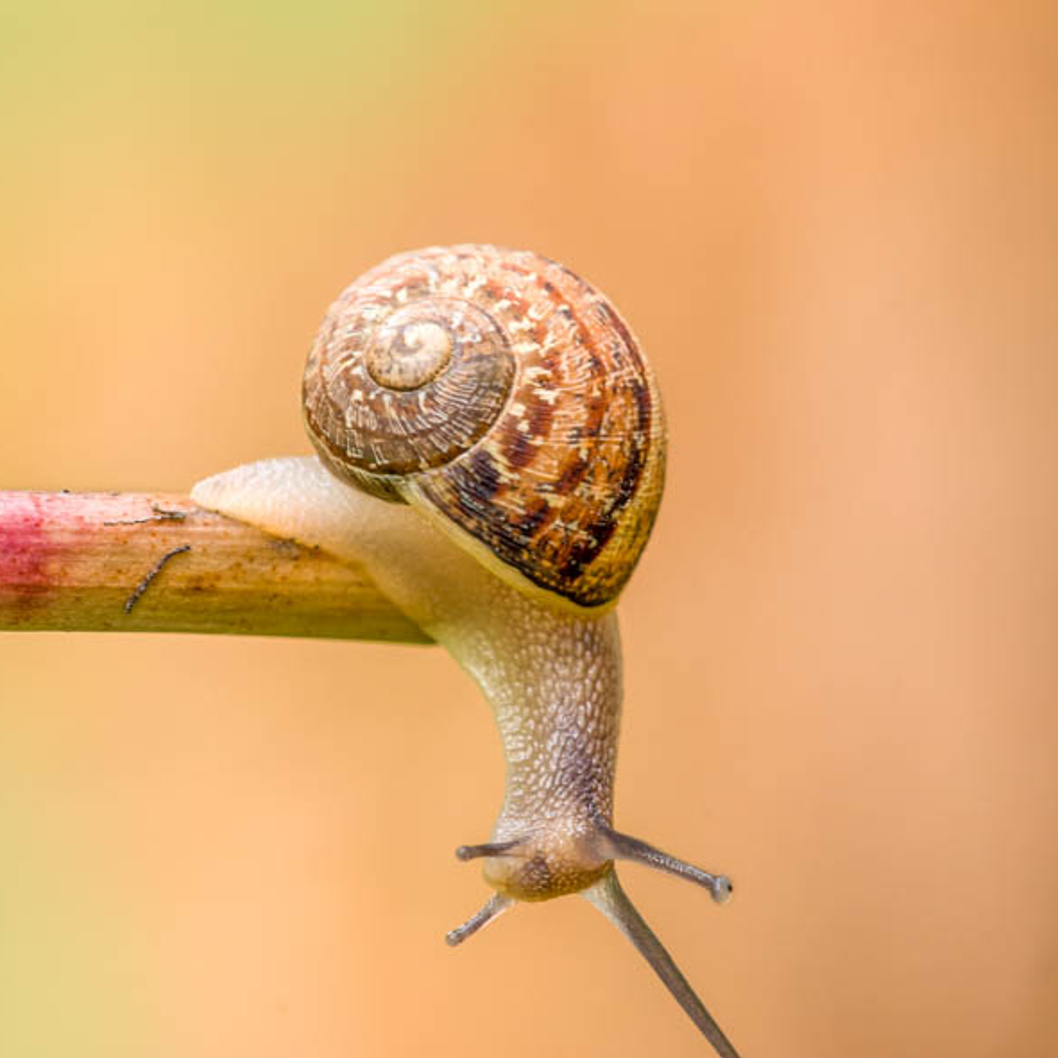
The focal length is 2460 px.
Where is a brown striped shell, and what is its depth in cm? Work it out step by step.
Position in the image: (496, 409)
Endpoints: (346, 289), (647, 534)
Span in the image = √((647 - 346)² + (534 - 289)²) = 388 px
True span ≈ 2.1 cm
Depth = focal length × true span / span in the image = 2460 × 2.1 / 388 = 13.3 cm
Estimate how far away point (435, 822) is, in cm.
20.1
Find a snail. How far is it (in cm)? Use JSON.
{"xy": [496, 543], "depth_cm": 13.5}
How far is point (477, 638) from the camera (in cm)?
14.7
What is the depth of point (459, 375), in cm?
13.3
